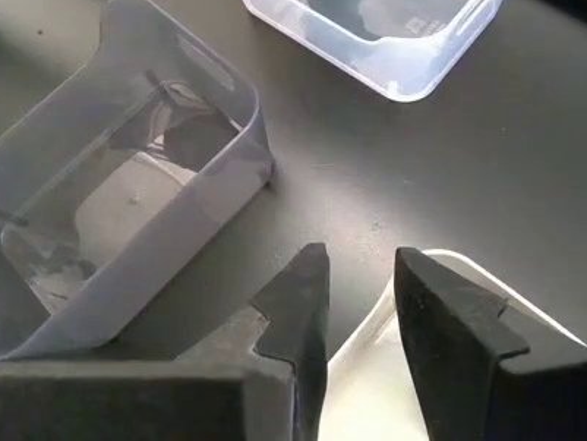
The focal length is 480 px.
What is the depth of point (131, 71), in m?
0.340
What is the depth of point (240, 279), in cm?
31.5
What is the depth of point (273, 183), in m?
0.336
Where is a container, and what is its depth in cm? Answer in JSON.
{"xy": [73, 216], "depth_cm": 34.2}
